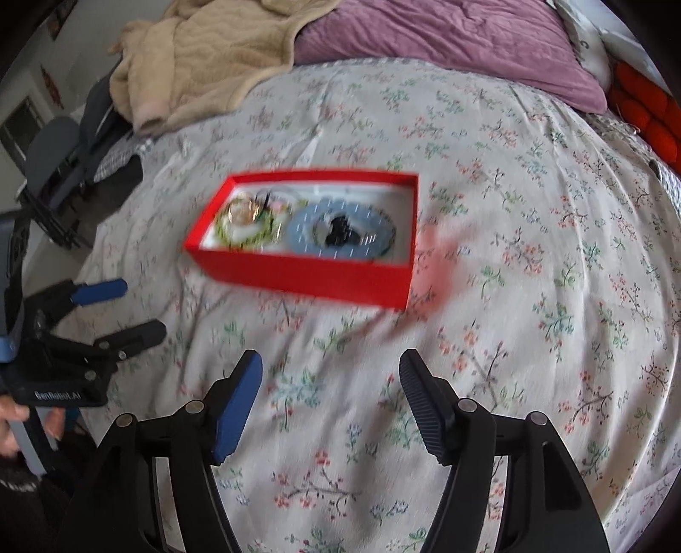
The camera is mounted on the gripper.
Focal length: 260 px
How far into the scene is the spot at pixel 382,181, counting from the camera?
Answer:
About 200 mm.
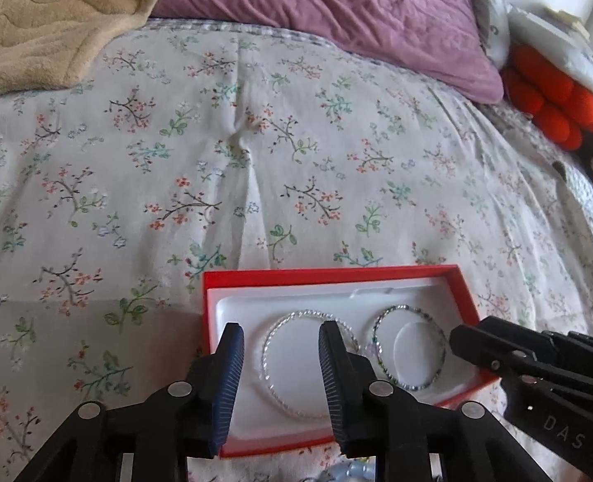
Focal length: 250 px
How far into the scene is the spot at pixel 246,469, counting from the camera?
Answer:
About 135 mm.
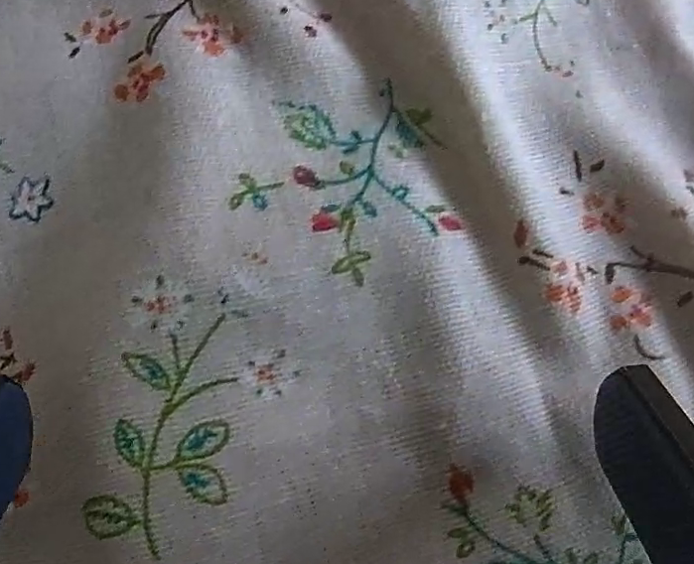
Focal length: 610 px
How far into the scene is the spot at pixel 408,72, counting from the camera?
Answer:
About 138 mm.
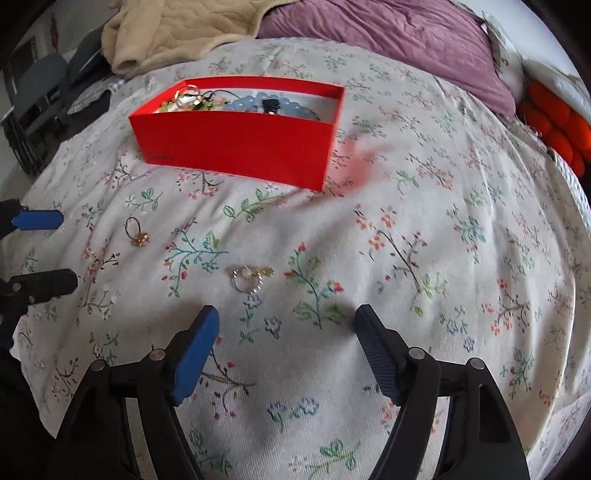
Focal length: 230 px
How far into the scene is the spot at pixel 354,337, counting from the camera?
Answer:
About 109 mm.
